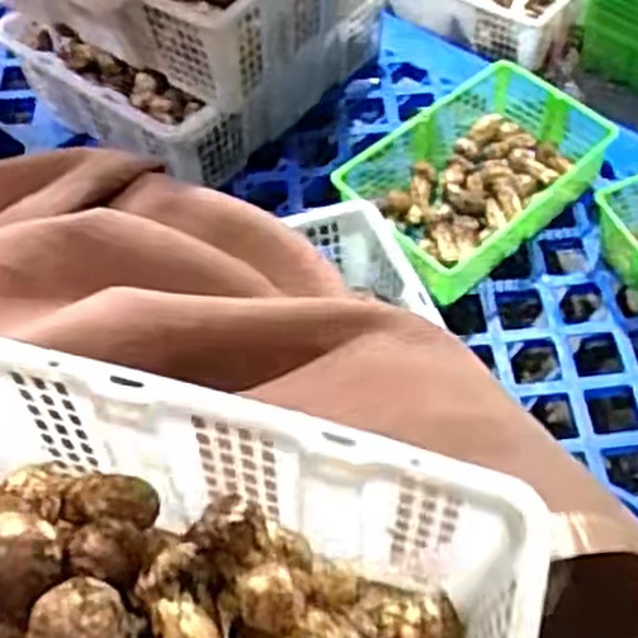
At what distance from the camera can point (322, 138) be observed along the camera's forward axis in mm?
1337

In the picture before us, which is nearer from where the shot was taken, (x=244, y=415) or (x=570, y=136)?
(x=244, y=415)

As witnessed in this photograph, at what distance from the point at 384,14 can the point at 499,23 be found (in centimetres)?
19.6

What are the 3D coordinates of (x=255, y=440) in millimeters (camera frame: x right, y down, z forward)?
(-33, 65, 493)

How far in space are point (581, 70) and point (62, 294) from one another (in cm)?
107.9

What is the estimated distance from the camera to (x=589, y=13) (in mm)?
1471

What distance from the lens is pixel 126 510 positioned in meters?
0.525

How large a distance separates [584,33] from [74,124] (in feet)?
2.816

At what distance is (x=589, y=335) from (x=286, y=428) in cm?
71.3

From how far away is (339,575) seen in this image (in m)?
0.554

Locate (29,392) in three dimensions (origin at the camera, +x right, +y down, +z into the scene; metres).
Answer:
(-0.158, 0.040, 0.519)

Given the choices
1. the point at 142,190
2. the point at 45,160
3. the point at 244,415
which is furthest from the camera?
the point at 45,160

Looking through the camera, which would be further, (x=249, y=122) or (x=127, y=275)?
(x=249, y=122)

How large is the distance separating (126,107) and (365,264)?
353 millimetres

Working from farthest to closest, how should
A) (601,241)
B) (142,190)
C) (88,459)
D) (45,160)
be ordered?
(601,241) > (45,160) > (142,190) > (88,459)

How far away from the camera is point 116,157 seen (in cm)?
102.6

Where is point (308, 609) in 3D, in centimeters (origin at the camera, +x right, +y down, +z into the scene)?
(-0.4, 15.0, 48.0)

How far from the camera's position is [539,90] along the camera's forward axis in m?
1.224

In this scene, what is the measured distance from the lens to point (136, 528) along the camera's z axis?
52.3 centimetres

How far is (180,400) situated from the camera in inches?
18.95

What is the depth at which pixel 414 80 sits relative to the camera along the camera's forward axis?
141.2cm

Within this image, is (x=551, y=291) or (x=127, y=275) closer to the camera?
(x=127, y=275)

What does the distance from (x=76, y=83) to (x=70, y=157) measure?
6.35 inches
